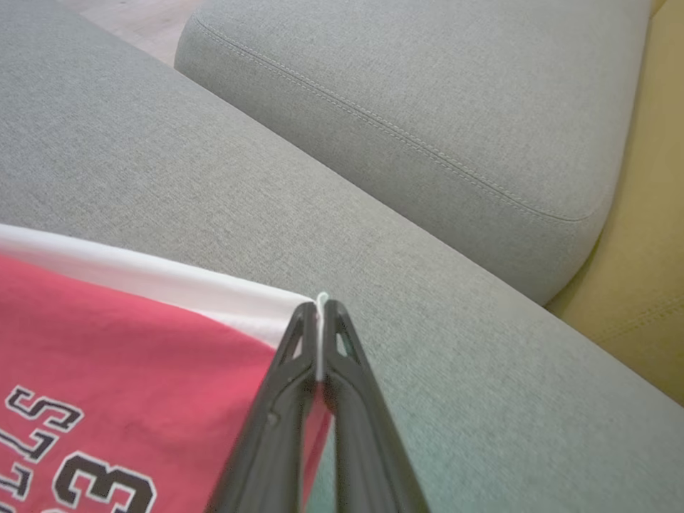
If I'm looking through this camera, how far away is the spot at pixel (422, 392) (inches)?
6.7
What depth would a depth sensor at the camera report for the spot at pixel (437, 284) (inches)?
8.8
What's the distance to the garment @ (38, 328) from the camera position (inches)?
5.4
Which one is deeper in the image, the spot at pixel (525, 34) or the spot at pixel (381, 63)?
spot at pixel (525, 34)
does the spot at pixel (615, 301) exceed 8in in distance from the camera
yep
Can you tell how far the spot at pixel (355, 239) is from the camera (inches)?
9.0
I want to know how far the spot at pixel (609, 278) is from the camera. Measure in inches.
13.9
